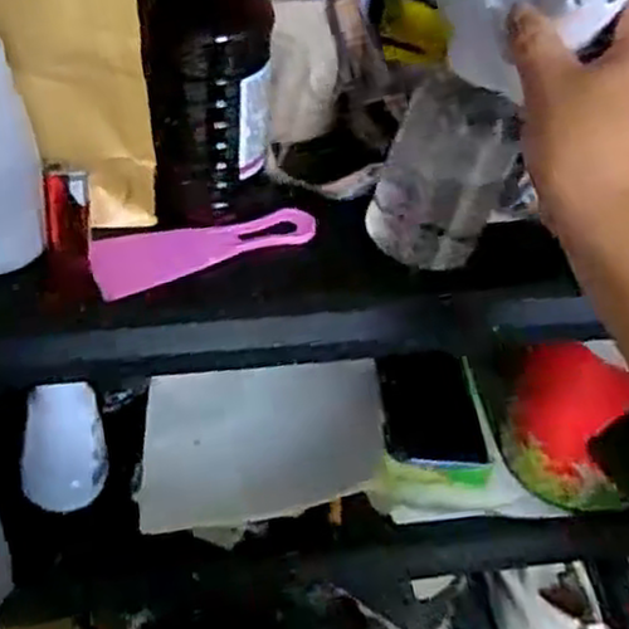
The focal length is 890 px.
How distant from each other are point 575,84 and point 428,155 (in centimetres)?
16.1

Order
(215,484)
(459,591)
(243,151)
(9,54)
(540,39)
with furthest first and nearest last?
(459,591)
(215,484)
(243,151)
(9,54)
(540,39)

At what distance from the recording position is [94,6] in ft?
1.292

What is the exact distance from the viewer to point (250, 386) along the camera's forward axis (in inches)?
29.02

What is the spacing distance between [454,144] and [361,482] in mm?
305

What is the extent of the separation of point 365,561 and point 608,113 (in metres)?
0.721

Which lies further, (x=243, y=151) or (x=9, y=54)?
(x=243, y=151)

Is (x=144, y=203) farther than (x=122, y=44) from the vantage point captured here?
Yes

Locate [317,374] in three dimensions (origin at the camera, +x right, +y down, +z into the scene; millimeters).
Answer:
(-1, 43, 739)

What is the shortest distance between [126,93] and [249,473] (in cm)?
35.3

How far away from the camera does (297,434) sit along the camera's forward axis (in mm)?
726

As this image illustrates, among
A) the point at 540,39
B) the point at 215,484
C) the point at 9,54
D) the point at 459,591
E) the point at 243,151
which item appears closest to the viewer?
the point at 540,39

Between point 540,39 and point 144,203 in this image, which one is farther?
point 144,203

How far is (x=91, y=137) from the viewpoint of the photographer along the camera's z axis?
479 millimetres

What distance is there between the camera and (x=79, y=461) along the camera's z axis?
2.205ft

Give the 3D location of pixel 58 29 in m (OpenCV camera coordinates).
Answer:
(-0.124, -0.137, 0.406)

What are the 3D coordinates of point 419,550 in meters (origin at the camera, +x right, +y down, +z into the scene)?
(0.098, 0.229, 1.001)

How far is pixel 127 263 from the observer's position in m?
0.498

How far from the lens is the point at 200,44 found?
45.9 centimetres

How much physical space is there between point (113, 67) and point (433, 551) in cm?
70.3

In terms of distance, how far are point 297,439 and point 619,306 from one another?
0.403 meters

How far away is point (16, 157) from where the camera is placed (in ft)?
1.501

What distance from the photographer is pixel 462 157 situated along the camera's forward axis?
0.514m
